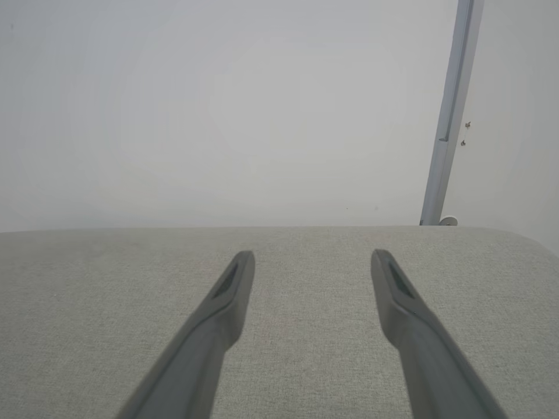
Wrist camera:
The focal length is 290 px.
Q: distance between the surface at <126, 287> and the surface at <491, 328>?
A) 72.9 centimeters
B) 44.3 centimeters
B
From this vantage point, how far off is the surface at <126, 287>?
A) 18.3 centimeters
B) 39.0 centimeters
B
Who's farther from the camera here, the surface at <399, 403> or the surface at <350, 259>?
A) the surface at <399, 403>
B) the surface at <350, 259>
B
Give me the depth of the surface at <56, 83>.
A) 13.5 centimeters
B) 27.6 centimeters
C) 56.3 centimeters
D) 6.6 centimeters
C
Is it the surface at <158, 340> or the surface at <253, 146> that's closer to the camera?
A) the surface at <253, 146>
B) the surface at <158, 340>
B
I'd like the distance from the camera to the surface at <491, 328>.
A) 28.6 centimeters
B) 15.6 centimeters
A
How long would a straight line from the surface at <350, 259> to the surface at <56, 83> be?
A) 105.4 centimeters
B) 63.2 centimeters
B
